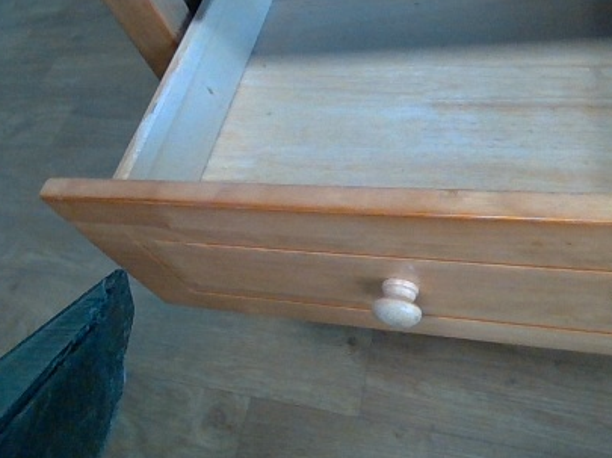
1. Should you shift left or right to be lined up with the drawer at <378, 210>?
Right.
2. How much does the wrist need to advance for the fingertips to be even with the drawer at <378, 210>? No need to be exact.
13 centimetres.
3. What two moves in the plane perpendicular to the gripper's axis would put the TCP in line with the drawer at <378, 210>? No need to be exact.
Right: 2 centimetres and down: 8 centimetres.
